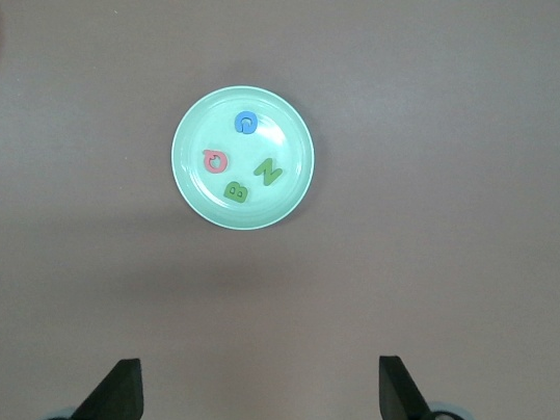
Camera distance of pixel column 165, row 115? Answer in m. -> 0.582 metres from the camera.
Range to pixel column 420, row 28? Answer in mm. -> Roughly 552 millimetres from the viewpoint.
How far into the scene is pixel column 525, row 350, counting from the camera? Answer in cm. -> 61.0 centimetres.
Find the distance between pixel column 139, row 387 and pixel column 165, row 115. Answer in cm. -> roughly 48.9 centimetres
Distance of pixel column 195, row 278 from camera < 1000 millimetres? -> yes
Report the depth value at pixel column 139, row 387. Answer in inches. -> Approximately 5.9 inches.
